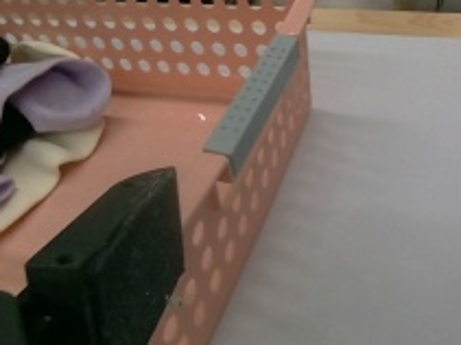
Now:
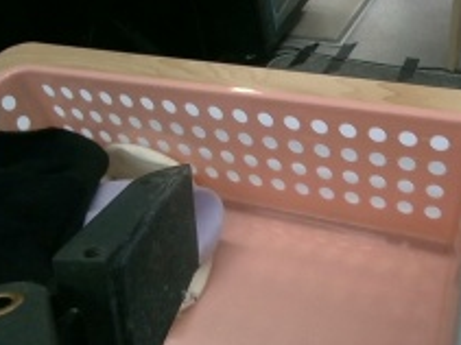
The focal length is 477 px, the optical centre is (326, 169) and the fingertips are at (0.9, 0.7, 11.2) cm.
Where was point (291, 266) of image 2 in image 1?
[171, 129]
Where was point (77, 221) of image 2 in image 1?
out of view
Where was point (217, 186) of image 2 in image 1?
[114, 78]
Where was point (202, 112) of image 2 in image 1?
[89, 0]
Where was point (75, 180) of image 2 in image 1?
out of view
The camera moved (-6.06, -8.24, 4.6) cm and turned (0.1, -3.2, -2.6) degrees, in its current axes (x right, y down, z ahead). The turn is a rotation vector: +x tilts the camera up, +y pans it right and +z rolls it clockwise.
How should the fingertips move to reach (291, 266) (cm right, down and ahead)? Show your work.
Match in image 1: (171, 129)
Lens distortion: small
Corrected for the turn = (171, 129) rotated by (-0.1, 3.2, 2.6) degrees = (202, 124)
Shift in y = 124 − 266 = -142 px
Pixels from centre = 124 − 169 = -45 px
Depth = (focal length × move down − pixels from centre × move ahead) / shift = (477 × (-8.24) − (-45) × 4.6) / (-142) = (-3930.48 − (-207)) / (-142) = -3723.48 / (-142) = 26.2 cm
Right of the camera = (x − centre x) × depth / focal length = (291 − 326) × 26.2 / 477 = -1.9 cm
Down from the camera = (y − centre y) × depth / focal length = (266 − 169) × 26.2 / 477 = 5.3 cm
From the fingertips = (right, down, depth) − fingertips = (-1.9, 5.3, 26.2) − (0.9, 0.7, 11.2) = (-2.8, 4.6, 15.0) cm
Is that point where the fingertips would close? no
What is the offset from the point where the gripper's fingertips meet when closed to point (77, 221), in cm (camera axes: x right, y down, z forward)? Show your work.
Match in image 1: out of view, so can't triangulate
Depth ≈ 24.4 cm
Right of the camera ≈ -12.9 cm
Down from the camera ≈ 2.7 cm
From the fingertips = (right, down, depth) − fingertips = (-12.9, 2.7, 24.4) − (0.9, 0.7, 11.2) = (-13.8, 2.0, 13.2) cm
Is that point where the fingertips would close? no
